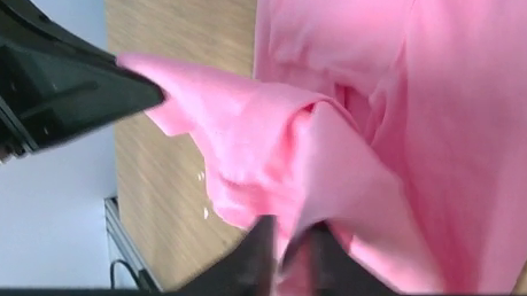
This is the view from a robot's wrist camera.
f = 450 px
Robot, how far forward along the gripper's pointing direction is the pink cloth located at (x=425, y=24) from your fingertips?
107 millimeters
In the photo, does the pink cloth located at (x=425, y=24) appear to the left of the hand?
no
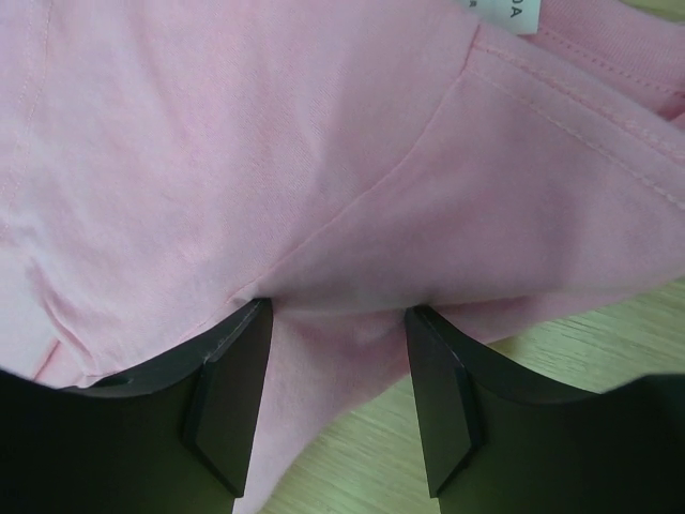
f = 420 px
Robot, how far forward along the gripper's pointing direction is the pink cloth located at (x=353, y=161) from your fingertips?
35 millimeters
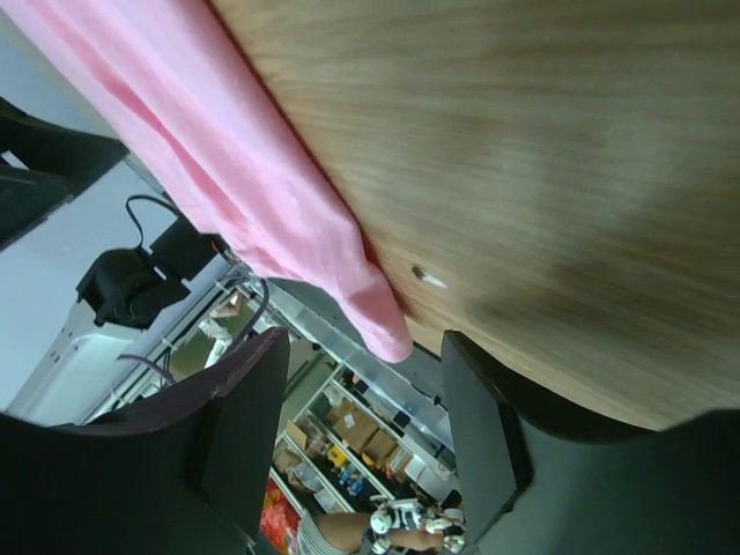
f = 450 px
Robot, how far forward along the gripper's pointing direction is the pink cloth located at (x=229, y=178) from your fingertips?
53 millimeters
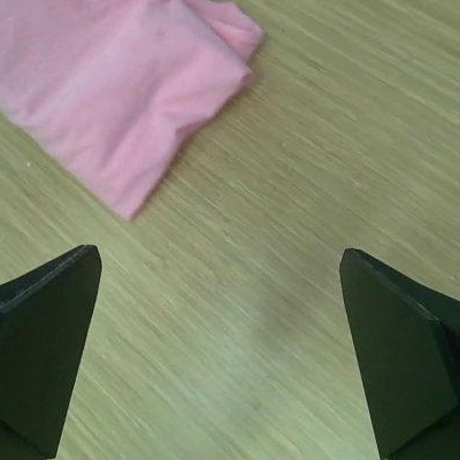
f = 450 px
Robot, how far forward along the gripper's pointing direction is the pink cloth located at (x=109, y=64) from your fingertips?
253 millimeters
